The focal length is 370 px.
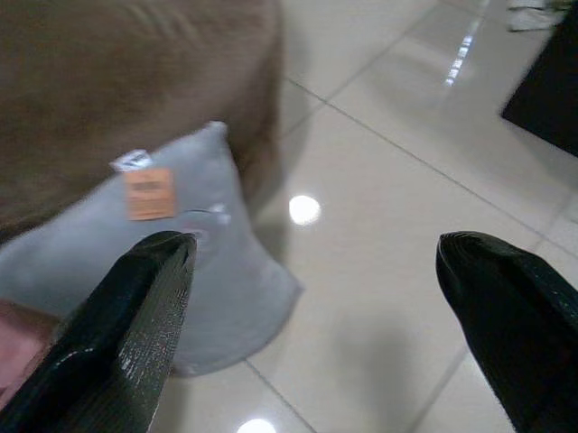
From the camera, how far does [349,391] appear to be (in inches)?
24.05

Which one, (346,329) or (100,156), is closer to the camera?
(100,156)

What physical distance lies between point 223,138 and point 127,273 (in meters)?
0.32

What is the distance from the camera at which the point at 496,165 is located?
32.46 inches

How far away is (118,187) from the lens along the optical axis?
351 mm

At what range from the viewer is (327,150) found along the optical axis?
2.786 feet

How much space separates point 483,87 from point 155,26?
0.82 m

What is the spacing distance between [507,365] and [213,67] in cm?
45.9

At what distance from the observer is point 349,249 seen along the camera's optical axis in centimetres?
73.3

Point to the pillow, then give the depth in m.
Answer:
(235, 293), 0.472 m

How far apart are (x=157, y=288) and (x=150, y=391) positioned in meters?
0.02

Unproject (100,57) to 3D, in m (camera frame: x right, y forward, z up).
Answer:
(-0.213, 0.424, 0.181)

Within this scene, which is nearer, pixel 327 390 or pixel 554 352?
pixel 554 352

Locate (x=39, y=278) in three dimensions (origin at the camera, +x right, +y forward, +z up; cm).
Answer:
(-23.0, 34.4, -6.1)

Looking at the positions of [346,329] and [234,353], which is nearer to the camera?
[234,353]

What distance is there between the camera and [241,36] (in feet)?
1.60

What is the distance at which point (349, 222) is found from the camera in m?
0.77

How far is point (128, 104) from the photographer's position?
409mm
